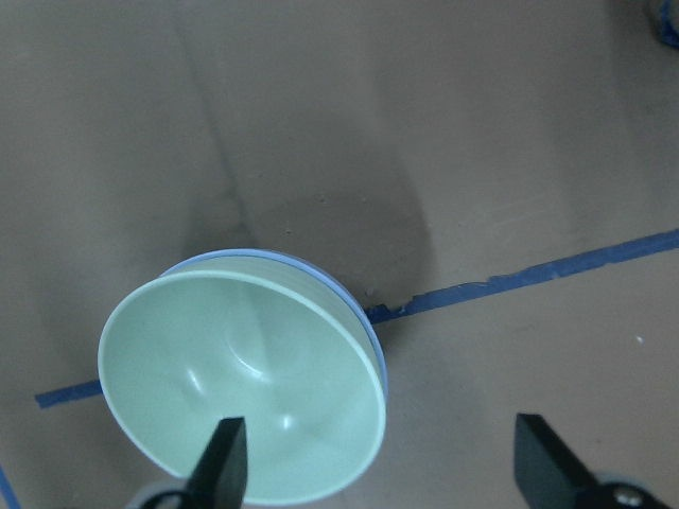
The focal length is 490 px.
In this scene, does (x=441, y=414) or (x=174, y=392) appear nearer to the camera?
(x=174, y=392)

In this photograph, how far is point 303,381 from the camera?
0.280 metres

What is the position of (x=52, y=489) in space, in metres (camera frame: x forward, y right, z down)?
(0.338, -0.204, 0.166)

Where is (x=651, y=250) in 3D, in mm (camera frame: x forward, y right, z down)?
(257, 161, 0)

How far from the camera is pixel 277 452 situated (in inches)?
10.68

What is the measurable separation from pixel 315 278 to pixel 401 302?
0.243 feet

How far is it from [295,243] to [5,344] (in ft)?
0.675

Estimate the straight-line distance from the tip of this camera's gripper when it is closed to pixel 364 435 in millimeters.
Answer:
80

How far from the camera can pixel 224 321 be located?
10.87 inches

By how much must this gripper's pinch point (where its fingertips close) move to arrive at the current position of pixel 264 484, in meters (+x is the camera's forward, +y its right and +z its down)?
(0.099, -0.054, 0.063)

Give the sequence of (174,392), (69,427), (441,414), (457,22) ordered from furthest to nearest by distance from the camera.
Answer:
(69,427) > (441,414) > (174,392) > (457,22)

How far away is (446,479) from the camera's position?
30.1 cm

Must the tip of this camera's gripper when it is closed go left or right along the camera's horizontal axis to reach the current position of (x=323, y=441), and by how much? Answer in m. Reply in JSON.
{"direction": "left", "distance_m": 0.023}

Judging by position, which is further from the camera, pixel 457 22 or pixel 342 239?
pixel 342 239

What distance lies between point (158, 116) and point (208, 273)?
12.0cm

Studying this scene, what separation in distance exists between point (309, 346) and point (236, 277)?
0.293 feet

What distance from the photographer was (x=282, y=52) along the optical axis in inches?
10.05

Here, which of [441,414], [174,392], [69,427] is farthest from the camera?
[69,427]

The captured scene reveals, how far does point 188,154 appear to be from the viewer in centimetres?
27.3

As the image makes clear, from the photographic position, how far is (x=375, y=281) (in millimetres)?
277

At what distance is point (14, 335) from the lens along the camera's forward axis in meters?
0.313

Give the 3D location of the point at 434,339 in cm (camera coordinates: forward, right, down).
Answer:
(28.1, 5.1, 5.1)

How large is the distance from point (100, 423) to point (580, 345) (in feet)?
0.992

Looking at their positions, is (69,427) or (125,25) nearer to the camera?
(125,25)

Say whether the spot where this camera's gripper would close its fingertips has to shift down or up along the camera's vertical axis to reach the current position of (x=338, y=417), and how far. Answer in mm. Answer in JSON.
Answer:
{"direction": "down", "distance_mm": 28}

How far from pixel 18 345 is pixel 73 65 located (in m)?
0.180

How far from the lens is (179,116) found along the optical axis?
0.882 feet
